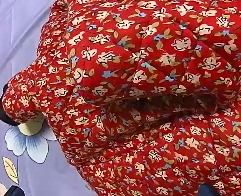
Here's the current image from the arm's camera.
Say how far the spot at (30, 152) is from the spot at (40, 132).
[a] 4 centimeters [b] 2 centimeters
a
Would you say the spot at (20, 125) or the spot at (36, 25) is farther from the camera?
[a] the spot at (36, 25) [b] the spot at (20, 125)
a
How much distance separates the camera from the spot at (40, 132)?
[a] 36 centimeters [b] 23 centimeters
a
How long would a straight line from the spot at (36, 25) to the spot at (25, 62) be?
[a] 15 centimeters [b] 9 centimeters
b
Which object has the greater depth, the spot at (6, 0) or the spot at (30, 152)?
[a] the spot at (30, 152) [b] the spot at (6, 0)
b
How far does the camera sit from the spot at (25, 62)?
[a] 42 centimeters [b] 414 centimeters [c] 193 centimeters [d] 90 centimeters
a
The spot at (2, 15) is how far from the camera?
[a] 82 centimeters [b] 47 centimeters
b
